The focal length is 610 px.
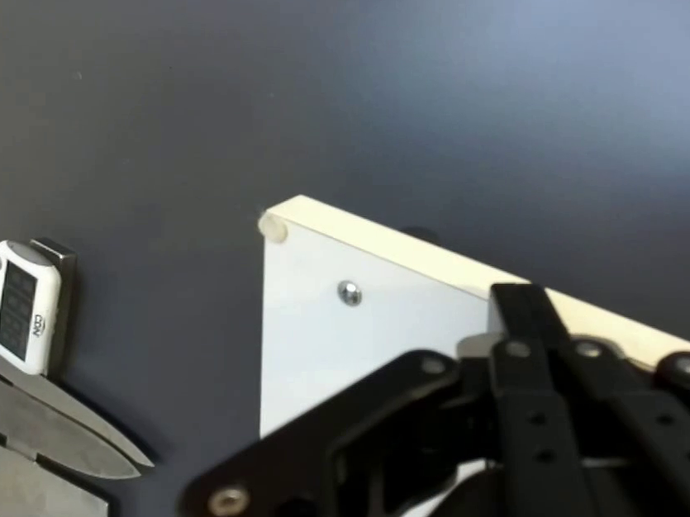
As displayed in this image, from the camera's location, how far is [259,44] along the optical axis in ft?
1.084

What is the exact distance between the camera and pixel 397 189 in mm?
298

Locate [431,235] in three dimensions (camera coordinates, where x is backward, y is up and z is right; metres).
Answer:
(-0.292, 0.011, 0.042)

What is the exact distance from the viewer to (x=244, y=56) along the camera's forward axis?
1.106 feet

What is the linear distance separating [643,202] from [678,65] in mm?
55

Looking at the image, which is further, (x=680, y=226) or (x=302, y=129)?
(x=302, y=129)

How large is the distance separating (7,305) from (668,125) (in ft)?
1.357

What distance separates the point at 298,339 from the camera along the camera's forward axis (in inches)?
8.74

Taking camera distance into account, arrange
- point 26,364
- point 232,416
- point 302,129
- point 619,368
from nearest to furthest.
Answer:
point 619,368, point 302,129, point 232,416, point 26,364

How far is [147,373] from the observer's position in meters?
0.407

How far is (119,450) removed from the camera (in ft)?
1.368

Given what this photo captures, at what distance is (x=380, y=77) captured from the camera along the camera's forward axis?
0.971 feet

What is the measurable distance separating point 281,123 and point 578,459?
0.896 feet

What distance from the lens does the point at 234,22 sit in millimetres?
338

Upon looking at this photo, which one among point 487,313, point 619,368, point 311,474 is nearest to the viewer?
point 311,474

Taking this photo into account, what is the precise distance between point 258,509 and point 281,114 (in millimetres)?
269

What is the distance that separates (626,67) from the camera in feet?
0.779

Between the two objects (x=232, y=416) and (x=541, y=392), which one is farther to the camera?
(x=232, y=416)

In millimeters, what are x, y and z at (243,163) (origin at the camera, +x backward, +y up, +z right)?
(-346, 53, -56)

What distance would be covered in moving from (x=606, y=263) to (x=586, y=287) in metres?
0.013

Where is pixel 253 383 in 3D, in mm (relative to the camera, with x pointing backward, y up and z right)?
(-362, -73, -53)

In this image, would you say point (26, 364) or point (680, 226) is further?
point (26, 364)

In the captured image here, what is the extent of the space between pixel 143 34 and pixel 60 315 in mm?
195
